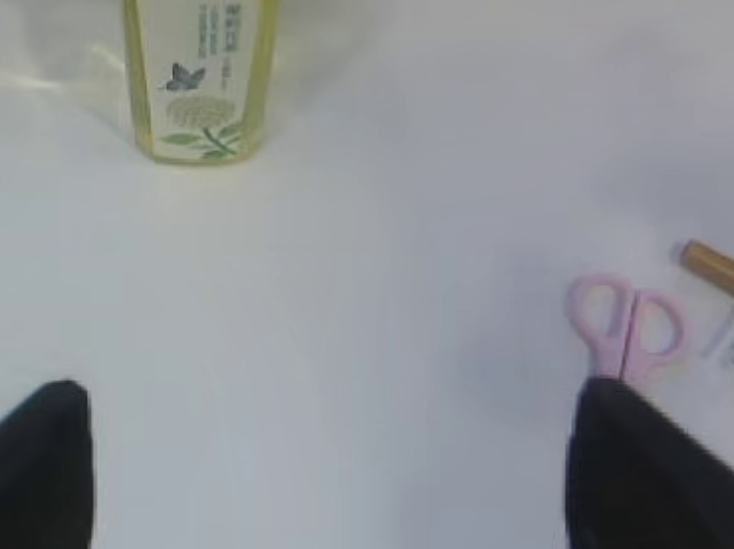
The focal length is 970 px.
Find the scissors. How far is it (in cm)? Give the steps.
Pixel: (619, 351)
Edges: (607, 274), (651, 369)
Span in the image = √((651 - 607)² + (369 - 274)²) = 105 px
Actual span ≈ 4.6 cm
Distance = focal length · actual span / span in the image = 970 · 4.6 / 105 = 42.5 cm
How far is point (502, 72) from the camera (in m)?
0.493
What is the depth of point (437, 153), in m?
0.466
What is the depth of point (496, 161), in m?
0.467
